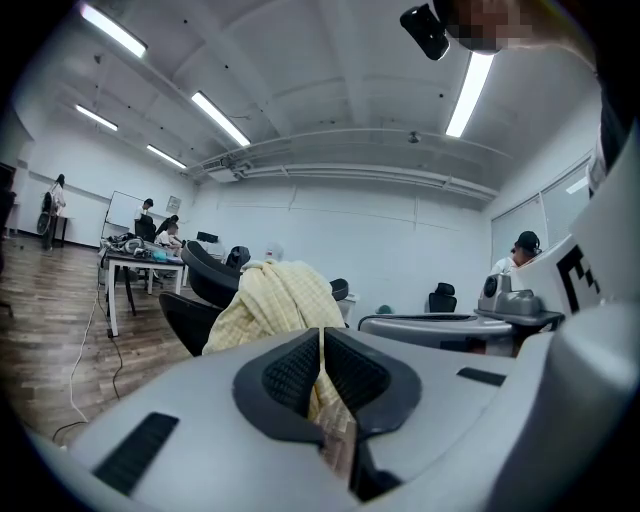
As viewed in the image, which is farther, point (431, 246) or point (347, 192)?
point (347, 192)

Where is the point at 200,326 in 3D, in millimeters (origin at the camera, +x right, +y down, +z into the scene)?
(-264, 160, 264)

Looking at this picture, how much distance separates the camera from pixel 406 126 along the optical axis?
188.2 centimetres

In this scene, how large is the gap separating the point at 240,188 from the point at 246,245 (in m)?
1.653

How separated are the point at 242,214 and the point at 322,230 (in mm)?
2113

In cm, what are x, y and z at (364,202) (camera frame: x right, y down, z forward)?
(81.7, -94.1, 257.6)

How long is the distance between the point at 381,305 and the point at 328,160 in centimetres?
283.5

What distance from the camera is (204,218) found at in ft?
12.630

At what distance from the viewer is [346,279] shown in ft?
8.159

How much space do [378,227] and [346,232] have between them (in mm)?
558

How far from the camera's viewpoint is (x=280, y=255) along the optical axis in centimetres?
288.0

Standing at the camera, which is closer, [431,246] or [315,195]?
[431,246]

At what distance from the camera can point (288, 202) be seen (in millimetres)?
3034

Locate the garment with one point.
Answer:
[277, 299]

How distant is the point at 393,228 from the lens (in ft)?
7.780

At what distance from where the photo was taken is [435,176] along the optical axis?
1.749m

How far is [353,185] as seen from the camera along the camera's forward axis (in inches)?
105.40

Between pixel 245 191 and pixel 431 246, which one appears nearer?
pixel 431 246
